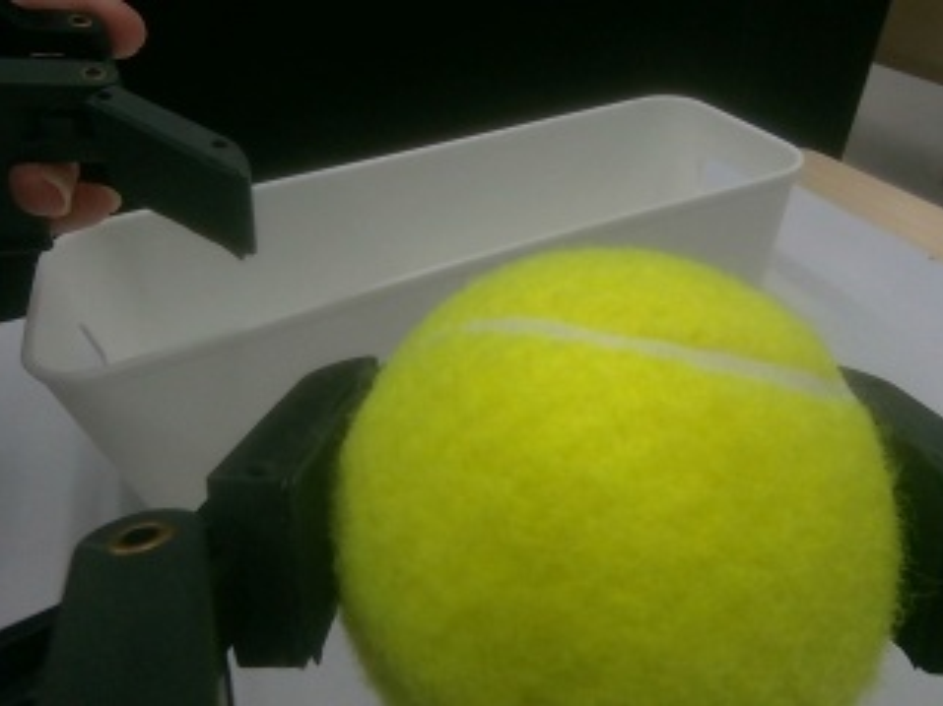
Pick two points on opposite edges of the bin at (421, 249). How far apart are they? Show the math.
Actual size: about 27.4 cm
Edge pixels: (60, 399), (752, 124)
Apparent size = sqrt((752 - 60)^2 + (399 - 124)^2) = 745 px
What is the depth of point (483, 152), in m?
0.285
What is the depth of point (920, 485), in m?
0.075
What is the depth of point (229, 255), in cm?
25.8
